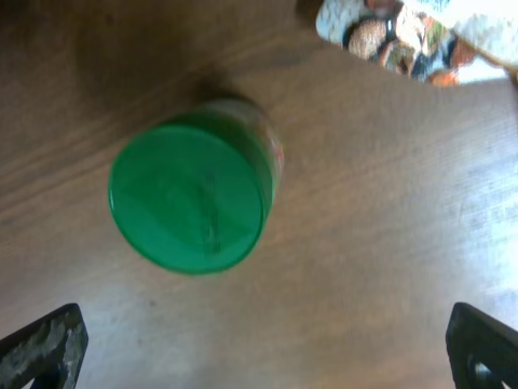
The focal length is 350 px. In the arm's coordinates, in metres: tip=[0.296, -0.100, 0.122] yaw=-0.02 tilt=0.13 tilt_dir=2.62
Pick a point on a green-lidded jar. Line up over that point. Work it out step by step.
Green-lidded jar: pixel (196, 172)
Going straight down, the gripper lands at: (294, 174)
Offset right in the picture ≈ -0.034 m
Offset up in the picture ≈ 0.025 m
Picture right, in the arm's axes = (cos(yaw), sin(yaw)) = (cos(-0.02), sin(-0.02)) = (1.000, -0.020)
Picture up, in the arm's axes = (-sin(yaw), cos(yaw)) = (0.020, 1.000)
Move = offset right · picture right + offset up · picture up = -0.034 · (1.000, -0.020) + 0.025 · (0.020, 1.000) = (-0.034, 0.026) m
Goal = tip + move = (0.296, -0.100) + (-0.034, 0.026) = (0.262, -0.074) m
Length of the move = √((-0.034)² + 0.026²) = 0.043 m
Lined up to begin with (within 0.02 m)? 0.043 ≥ 0.02, so no
